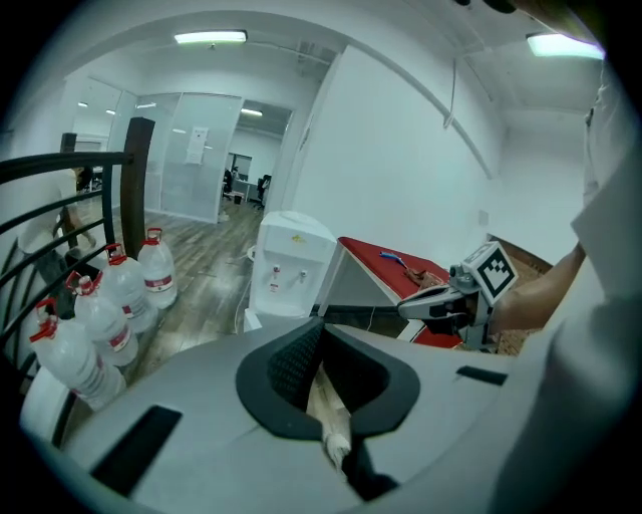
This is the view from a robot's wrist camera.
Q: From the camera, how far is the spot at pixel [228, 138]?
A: 203.4 cm
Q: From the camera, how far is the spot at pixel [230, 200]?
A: 433.6 cm
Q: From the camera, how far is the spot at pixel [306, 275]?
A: 62.2 cm
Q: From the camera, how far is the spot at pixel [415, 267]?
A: 99.6 cm
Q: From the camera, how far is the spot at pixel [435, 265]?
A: 135.5 cm
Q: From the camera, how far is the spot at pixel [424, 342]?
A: 41.6 cm
